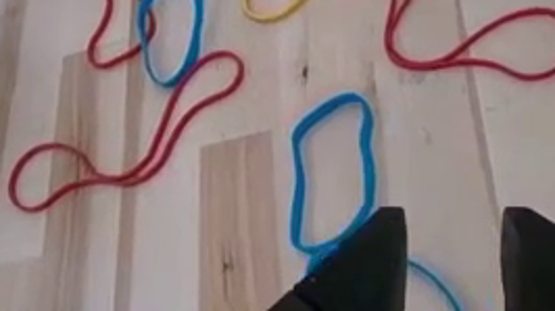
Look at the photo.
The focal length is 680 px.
<question>Figure out whether the spot at (97, 151) or the spot at (547, 1) is nearer the camera.</question>
<answer>The spot at (547, 1)</answer>
<question>Report the depth value at the spot at (537, 280). A rough figure will do.</question>
<answer>Roughly 8 centimeters</answer>
<question>How far off is the spot at (547, 1) from the spot at (80, 76)? A rough figure will do.</question>
<answer>Roughly 25 centimeters</answer>
<question>Looking at this photo, would you say the spot at (374, 130) is nearer to the camera than the spot at (80, 76)? Return a boolean.</question>
<answer>True</answer>
<question>How far off is the spot at (94, 297) from whoever took this picture? A rough figure will do.</question>
<answer>Roughly 33 centimeters</answer>
